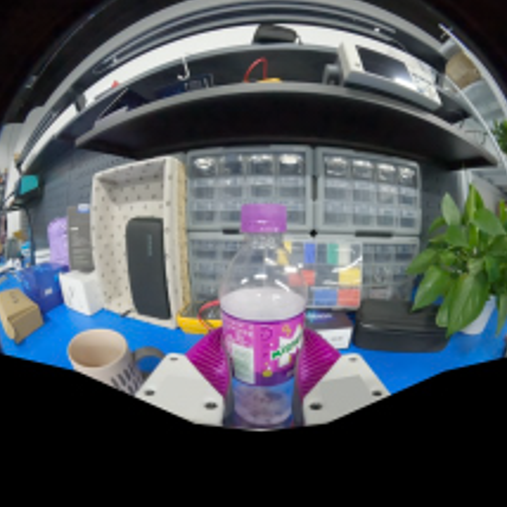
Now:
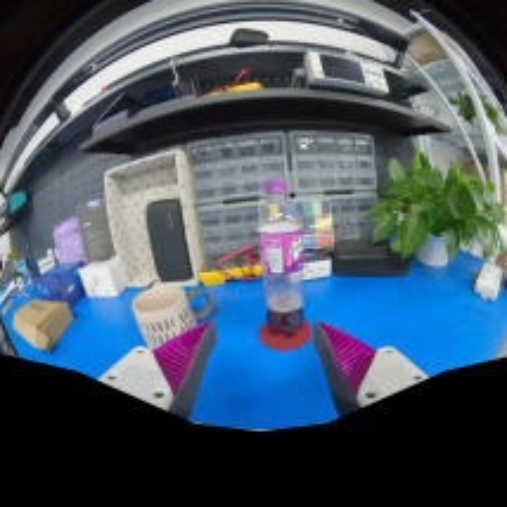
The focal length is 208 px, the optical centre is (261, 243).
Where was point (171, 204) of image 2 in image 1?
[154, 225]
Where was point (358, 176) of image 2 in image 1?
[400, 215]
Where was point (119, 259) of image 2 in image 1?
[97, 275]
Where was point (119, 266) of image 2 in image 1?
[97, 283]
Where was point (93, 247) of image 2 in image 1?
[78, 255]
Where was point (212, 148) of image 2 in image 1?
[217, 159]
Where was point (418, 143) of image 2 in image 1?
[460, 179]
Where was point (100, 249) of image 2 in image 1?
[84, 259]
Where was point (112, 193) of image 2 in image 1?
[99, 199]
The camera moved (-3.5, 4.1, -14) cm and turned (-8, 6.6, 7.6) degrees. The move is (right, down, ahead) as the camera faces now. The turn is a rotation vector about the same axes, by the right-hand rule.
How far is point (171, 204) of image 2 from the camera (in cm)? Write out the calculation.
Match in image 1: (154, 225)
Lens distortion: too large to triangulate
Depth by eye ≈ 46.7 cm
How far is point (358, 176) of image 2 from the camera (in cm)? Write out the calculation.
Match in image 1: (400, 215)
Lens distortion: too large to triangulate
Depth by eye ≈ 56.3 cm
